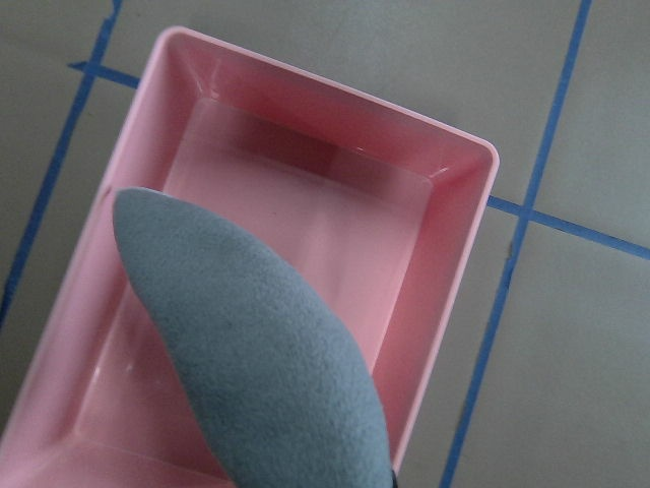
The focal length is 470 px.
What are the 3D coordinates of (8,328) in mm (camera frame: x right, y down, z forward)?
(-262, 71, 386)

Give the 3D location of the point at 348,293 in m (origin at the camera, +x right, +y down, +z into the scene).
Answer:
(0.020, 0.045, 0.415)

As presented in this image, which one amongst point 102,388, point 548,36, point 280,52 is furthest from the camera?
point 548,36

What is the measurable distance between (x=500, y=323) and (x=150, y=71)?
13.94 inches

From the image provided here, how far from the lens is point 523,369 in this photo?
17.02 inches

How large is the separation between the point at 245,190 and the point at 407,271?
0.160 metres

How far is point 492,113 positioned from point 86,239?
0.357 meters

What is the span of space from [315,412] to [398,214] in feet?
0.819

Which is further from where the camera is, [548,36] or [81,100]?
[548,36]

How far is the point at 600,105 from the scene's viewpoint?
44.9cm

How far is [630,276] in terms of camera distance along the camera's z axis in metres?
0.447

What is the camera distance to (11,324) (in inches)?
15.21

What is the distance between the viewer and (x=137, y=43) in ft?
1.330

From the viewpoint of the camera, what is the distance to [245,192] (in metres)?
0.408

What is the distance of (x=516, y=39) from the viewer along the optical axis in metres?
0.443

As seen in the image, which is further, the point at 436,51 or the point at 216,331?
the point at 436,51

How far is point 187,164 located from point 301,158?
98mm

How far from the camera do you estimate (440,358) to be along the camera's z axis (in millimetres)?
424

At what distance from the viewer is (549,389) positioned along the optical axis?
0.434 meters

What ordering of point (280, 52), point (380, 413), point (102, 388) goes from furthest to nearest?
1. point (280, 52)
2. point (102, 388)
3. point (380, 413)

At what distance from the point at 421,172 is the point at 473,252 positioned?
8.9 cm

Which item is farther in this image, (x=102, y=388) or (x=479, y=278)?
(x=479, y=278)

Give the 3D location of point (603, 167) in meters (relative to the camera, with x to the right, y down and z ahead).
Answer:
(0.265, -0.072, 0.448)
